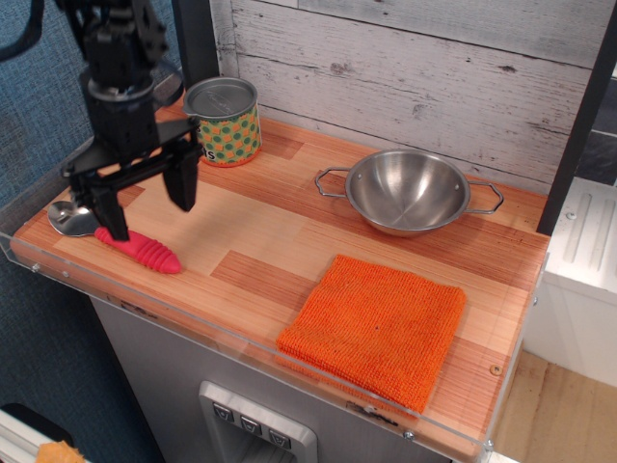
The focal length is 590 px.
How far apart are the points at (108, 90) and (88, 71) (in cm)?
3.5
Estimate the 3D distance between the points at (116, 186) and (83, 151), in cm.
3.1
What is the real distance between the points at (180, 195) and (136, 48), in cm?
12.3
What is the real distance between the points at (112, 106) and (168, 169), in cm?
7.2
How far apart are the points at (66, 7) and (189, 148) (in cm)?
12.4
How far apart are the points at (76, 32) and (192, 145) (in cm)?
11.4
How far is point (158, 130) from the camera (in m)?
0.410
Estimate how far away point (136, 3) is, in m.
0.324
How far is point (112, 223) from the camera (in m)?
0.402
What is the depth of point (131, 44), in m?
0.342
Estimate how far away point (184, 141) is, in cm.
42.0
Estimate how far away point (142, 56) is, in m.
0.357
